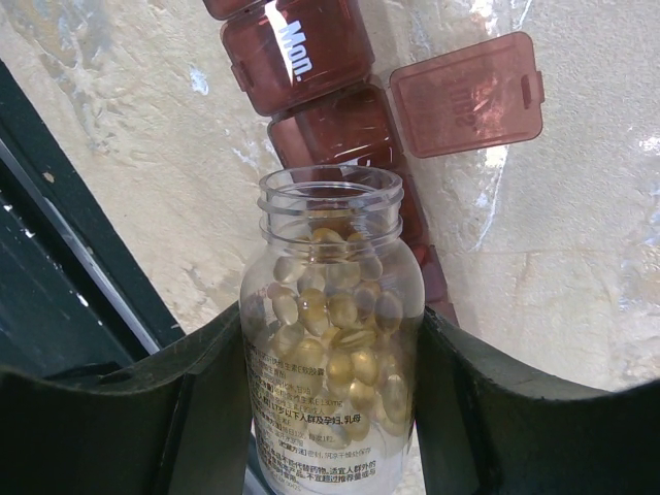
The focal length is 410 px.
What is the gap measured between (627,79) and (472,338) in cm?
10.0

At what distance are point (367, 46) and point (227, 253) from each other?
111 millimetres

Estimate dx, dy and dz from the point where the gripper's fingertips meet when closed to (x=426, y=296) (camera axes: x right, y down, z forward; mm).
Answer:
(35, -2, 4)

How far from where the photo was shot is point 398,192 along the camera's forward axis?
10.2 centimetres

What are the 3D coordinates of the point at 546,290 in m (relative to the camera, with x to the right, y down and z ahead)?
(0.091, 0.016, 0.176)

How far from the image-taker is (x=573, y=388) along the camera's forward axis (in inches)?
2.64

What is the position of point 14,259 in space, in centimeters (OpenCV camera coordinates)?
(-16.2, 0.3, 20.1)

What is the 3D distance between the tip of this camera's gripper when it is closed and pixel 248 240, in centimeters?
5.6

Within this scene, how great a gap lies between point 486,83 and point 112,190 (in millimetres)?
156

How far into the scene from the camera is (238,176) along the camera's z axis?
0.540ft

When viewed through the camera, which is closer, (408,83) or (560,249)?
(408,83)

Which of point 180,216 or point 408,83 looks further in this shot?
point 180,216

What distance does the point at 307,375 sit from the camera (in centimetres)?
9.9

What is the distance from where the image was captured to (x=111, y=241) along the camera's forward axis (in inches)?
7.98

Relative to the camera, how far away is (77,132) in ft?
0.534

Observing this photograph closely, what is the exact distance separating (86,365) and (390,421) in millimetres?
213

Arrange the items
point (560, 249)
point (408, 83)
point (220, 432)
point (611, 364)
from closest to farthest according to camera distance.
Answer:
point (220, 432) < point (408, 83) < point (560, 249) < point (611, 364)

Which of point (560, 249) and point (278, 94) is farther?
point (560, 249)

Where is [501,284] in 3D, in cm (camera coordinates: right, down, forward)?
(7.2, 1.3, 17.7)

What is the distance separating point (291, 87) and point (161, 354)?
0.266ft

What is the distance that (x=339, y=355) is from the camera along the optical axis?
9.8 centimetres

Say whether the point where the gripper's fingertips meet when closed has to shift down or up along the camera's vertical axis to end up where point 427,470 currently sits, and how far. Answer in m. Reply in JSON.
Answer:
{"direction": "down", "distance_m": 0.042}

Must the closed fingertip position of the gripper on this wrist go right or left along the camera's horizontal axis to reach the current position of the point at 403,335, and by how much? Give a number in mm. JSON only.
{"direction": "right", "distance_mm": 18}

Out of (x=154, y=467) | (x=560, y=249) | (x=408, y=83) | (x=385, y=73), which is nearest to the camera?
(x=154, y=467)

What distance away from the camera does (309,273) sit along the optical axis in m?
0.099

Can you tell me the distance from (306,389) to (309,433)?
0.013 m

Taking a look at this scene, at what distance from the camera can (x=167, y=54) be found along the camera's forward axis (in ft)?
0.464
